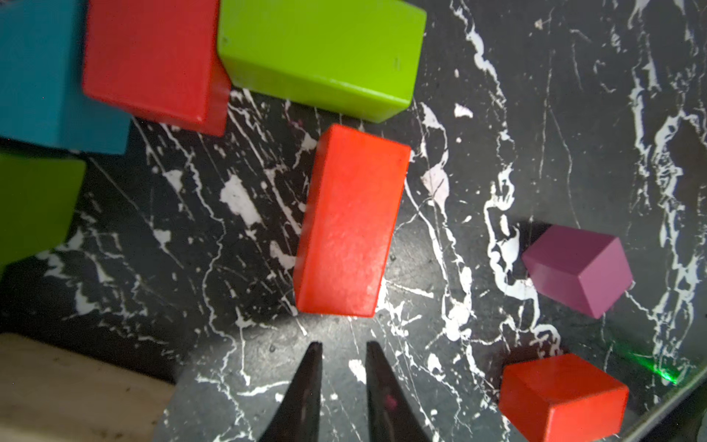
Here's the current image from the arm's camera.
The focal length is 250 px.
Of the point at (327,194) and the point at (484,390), the point at (327,194) is higher.
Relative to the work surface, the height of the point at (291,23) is 3 cm.
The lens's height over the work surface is 11 cm.
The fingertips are 2 cm off the work surface.
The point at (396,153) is 3 cm above the work surface.
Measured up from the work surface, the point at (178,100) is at 3 cm.
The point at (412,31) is 3 cm above the work surface.
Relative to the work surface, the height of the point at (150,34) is 3 cm.
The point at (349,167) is 3 cm above the work surface.
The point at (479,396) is 0 cm above the work surface.
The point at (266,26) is 3 cm above the work surface.
